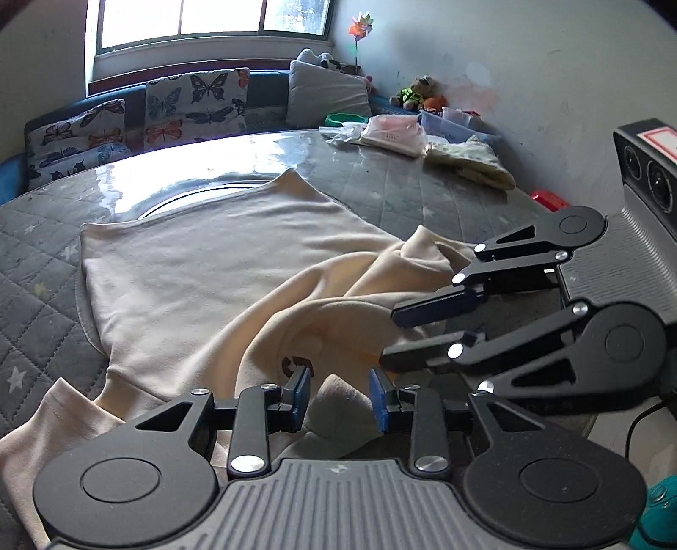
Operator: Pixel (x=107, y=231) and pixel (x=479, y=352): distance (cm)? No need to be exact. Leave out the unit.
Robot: 35
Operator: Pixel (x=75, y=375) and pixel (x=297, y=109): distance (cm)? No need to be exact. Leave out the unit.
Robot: 197
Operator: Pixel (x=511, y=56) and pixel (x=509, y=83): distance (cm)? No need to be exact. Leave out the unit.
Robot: 18
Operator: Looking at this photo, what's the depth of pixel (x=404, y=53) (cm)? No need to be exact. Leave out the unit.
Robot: 174
